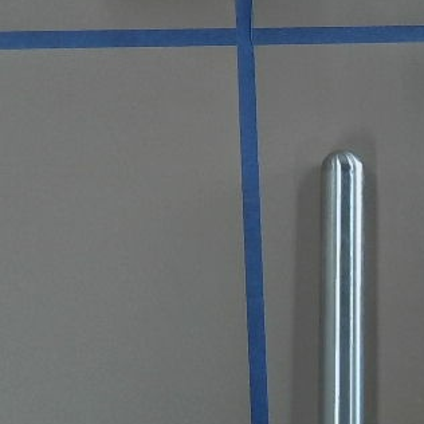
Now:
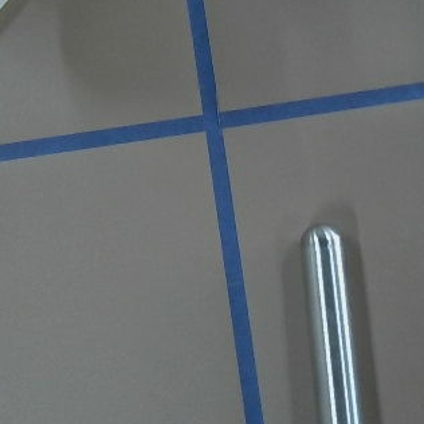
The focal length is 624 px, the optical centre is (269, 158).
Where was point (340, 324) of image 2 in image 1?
[351, 248]
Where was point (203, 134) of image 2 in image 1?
[234, 48]
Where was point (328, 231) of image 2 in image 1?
[350, 157]
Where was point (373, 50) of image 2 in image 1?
out of view
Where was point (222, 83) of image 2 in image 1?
out of view
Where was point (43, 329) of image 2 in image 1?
[53, 224]
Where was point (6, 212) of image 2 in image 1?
[23, 102]
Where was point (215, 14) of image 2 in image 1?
out of view
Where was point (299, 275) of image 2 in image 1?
[315, 199]
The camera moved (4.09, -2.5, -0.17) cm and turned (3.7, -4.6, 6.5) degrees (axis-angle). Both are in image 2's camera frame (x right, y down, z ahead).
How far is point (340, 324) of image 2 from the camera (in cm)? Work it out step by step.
Match in image 1: (351, 248)
Lens distortion: small
Corrected for the turn = (351, 248) rotated by (-3.7, 4.6, -6.5) degrees = (416, 278)
Parallax in x = 416 − 340 = 76 px
Pixels from centre = 416 − 269 = 147 px
Depth = (focal length × move right − pixels from centre × move ahead) / parallax = (624 × 4.09 − 147 × (-0.17)) / 76 = (2552.16 − (-24.99)) / 76 = 2577.15 / 76 = 33.9 cm
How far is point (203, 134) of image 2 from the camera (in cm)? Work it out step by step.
Match in image 1: (234, 48)
Lens distortion: small
Corrected for the turn = (234, 48) rotated by (-3.7, 4.6, -6.5) degrees = (274, 91)
Parallax in x = 274 − 203 = 71 px
Pixels from centre = 274 − 269 = 5 px
Depth = (focal length × move right − pixels from centre × move ahead) / parallax = (624 × 4.09 − 5 × (-0.17)) / 71 = (2552.16 − (-0.85)) / 71 = 2553.01 / 71 = 36.0 cm
